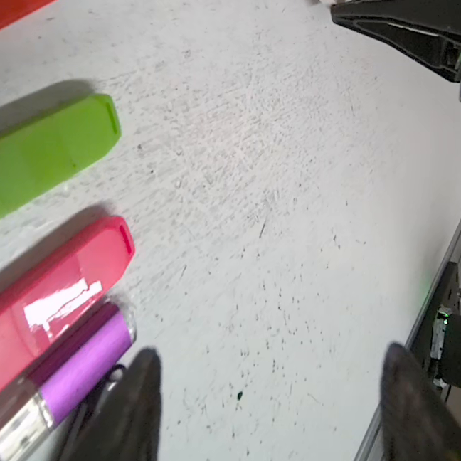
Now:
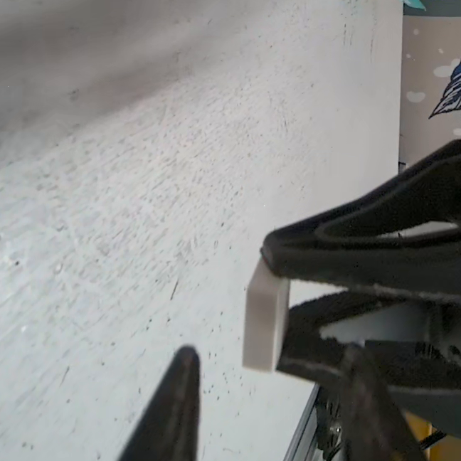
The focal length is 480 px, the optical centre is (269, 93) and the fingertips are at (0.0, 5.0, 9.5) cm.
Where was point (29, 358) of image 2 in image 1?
[159, 247]
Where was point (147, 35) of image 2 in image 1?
[236, 15]
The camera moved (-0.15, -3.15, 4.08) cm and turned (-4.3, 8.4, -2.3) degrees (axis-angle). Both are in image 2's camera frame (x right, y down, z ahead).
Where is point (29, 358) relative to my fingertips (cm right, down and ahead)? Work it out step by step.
Same point in image 1: (159, 247)
Lens distortion: small
With the camera's turn undone = (159, 247) rotated by (4.3, -8.4, 2.3) degrees = (79, 208)
Parallax in y = 208 - 358 = -150 px
Pixels from centre = 208 - 93 = 115 px
Depth = (focal length · move down - pixels from centre · move ahead) / parallax = (480 · (-3.15) - 115 · 4.08) / (-150) = (-1512 - 469.2) / (-150) = -1981.2 / (-150) = 13.2 cm
Right of the camera ≈ -6.6 cm
Down from the camera ≈ 6.8 cm
Offset = (right, down, depth) - fingertips = (-6.6, 6.8, 13.2) - (0.0, 5.0, 9.5) = (-6.6, 1.8, 3.7) cm
Between the fingers? no
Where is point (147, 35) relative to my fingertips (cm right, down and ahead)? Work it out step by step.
Same point in image 1: (236, 15)
Lens distortion: small
With the camera's turn undone = (236, 15) rotated by (4.3, -8.4, 2.3) degrees = (167, -27)
Parallax in y = -27 - 35 = -62 px
Pixels from centre = -27 - 93 = -120 px
Depth = (focal length · move down - pixels from centre · move ahead) / parallax = (480 · (-3.15) - (-120) · 4.08) / (-62) = (-1512 - (-489.6)) / (-62) = -1022.4 / (-62) = 16.5 cm
Right of the camera = (x - centre x) · depth / focal length = (147 - 269) · 16.5 / 480 = -4.2 cm
Down from the camera = (y - centre y) · depth / focal length = (35 - 93) · 16.5 / 480 = -2.0 cm
Offset = (right, down, depth) - fingertips = (-4.2, -2.0, 16.5) - (0.0, 5.0, 9.5) = (-4.2, -7.0, 7.0) cm
Between the fingers? no
